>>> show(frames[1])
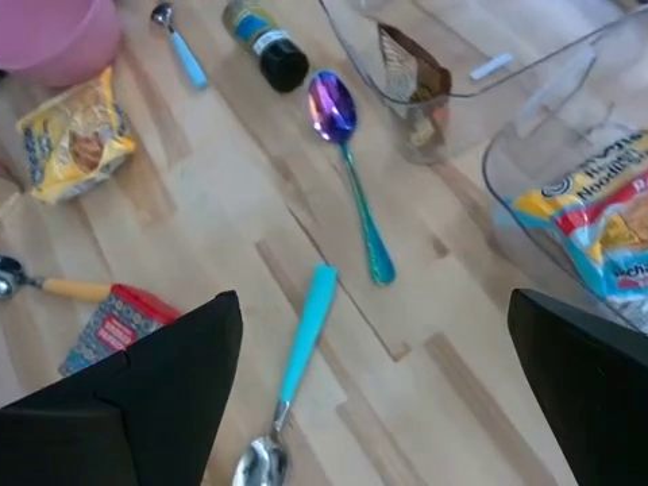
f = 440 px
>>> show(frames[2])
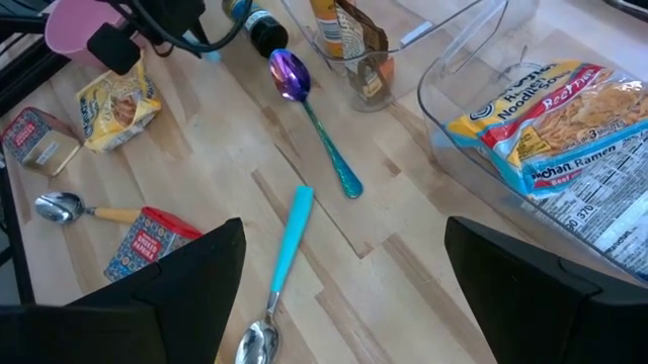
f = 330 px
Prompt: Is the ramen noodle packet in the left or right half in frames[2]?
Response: right

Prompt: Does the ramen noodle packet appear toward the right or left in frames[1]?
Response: left

